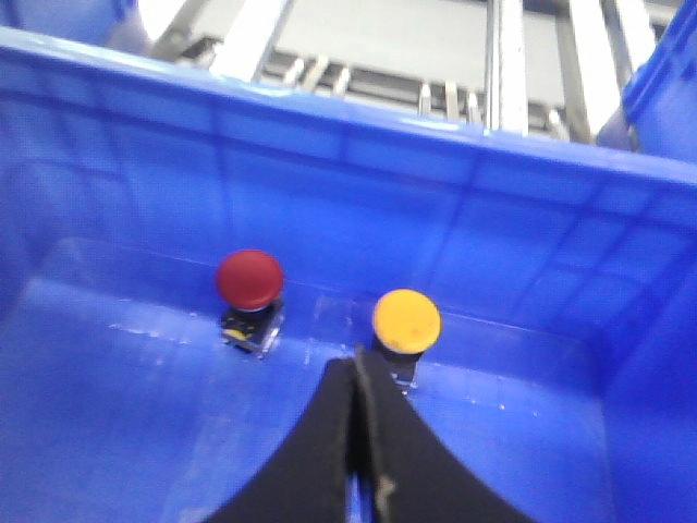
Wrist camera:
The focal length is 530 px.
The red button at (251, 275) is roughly 3.6 cm across.
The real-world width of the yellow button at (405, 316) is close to 3.7 cm.
